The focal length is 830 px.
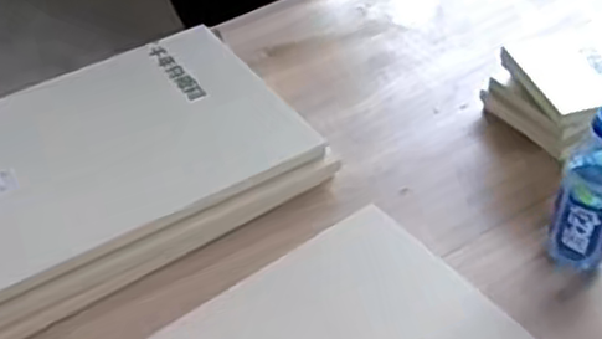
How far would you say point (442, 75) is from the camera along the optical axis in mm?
1216

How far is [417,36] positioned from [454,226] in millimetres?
385

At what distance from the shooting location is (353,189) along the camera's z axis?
1.04m

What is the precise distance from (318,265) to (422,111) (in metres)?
0.37

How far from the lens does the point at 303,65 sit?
1.21 meters

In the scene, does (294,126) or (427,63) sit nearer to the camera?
(294,126)

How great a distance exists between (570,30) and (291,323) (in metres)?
0.67

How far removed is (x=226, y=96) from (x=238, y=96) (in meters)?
0.02

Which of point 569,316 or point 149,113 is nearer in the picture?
point 569,316

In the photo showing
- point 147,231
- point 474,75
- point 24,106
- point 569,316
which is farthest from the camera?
point 474,75

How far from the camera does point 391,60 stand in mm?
1249

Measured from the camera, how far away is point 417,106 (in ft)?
3.89

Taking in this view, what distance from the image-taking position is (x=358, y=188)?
1.04 meters

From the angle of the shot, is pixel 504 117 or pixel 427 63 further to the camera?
pixel 427 63

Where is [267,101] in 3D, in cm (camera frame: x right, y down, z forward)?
(-4.4, -8.9, 107.1)

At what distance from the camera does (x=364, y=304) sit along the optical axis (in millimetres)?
866

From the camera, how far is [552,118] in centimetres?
99.6

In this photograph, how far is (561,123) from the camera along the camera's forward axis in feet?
3.23

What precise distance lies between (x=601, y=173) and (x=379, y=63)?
1.422 feet

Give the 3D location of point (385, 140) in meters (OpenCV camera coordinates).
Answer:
(0.113, -0.039, 1.117)

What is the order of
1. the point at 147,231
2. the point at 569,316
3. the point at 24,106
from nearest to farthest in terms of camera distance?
1. the point at 569,316
2. the point at 147,231
3. the point at 24,106

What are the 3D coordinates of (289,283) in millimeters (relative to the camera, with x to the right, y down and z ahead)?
(-12, 119, 872)

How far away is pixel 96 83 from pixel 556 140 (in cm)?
60.6
